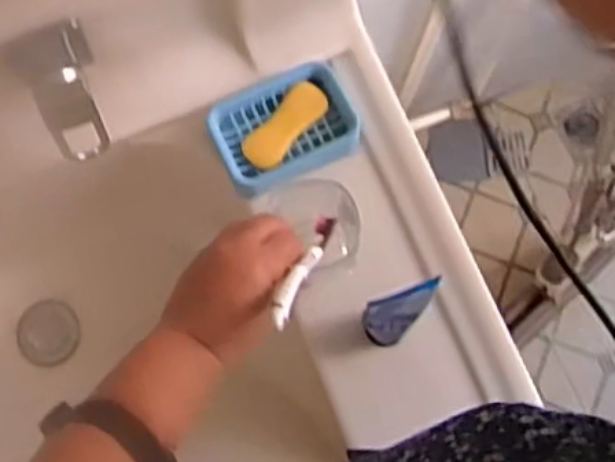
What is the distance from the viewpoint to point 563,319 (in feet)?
4.50

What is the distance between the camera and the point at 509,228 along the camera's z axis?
147.6cm

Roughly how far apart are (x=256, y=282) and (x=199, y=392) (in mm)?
82

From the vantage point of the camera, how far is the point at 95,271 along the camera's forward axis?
33.70 inches

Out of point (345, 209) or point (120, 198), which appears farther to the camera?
point (120, 198)

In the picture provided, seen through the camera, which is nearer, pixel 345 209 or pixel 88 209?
pixel 345 209

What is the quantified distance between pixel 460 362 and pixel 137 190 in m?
0.37

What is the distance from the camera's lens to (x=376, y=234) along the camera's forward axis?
28.34 inches

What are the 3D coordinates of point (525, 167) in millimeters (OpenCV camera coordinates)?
(392, -115, 1506)

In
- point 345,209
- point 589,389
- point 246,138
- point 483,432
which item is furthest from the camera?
point 589,389

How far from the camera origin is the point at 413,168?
2.376ft

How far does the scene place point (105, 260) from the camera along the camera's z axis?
0.85 metres

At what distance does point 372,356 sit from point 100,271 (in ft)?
1.06

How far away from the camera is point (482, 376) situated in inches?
26.74

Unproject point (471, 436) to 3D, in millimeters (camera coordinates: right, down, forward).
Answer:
(73, 92, 374)

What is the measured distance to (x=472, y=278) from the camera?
69.5 cm

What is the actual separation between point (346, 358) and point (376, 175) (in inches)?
6.39

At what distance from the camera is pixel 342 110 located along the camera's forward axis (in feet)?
2.38

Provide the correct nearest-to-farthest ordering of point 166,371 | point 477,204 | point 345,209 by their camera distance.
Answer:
point 166,371, point 345,209, point 477,204

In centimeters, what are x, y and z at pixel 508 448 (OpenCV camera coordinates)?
(8.5, 9.2, 35.3)

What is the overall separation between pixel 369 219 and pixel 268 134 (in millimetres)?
115

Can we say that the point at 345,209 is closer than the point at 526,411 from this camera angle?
No

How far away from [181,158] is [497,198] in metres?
0.80
